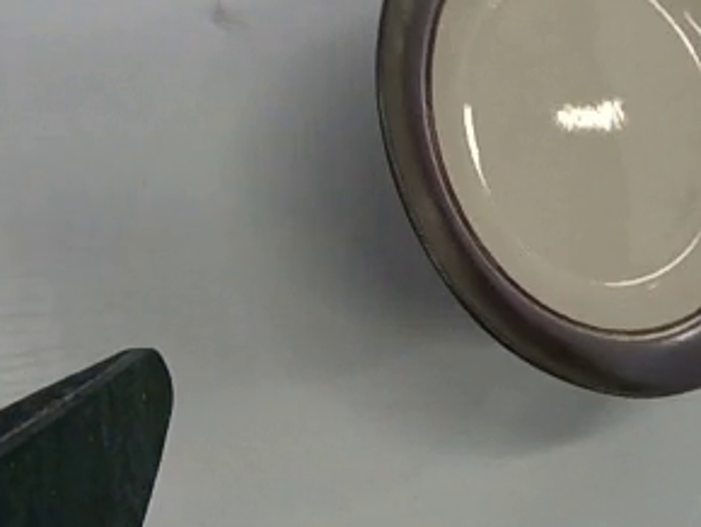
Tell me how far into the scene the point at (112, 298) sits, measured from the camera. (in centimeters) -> approx. 39.2 cm
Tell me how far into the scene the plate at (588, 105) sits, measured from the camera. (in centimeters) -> approx. 36.2 cm
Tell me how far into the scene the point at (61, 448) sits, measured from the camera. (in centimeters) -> approx. 11.9 cm
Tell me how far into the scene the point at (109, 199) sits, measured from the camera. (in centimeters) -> approx. 40.2 cm
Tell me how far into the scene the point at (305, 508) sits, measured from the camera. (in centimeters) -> approx. 40.2 cm
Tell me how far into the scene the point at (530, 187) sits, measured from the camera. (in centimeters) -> approx. 34.6 cm
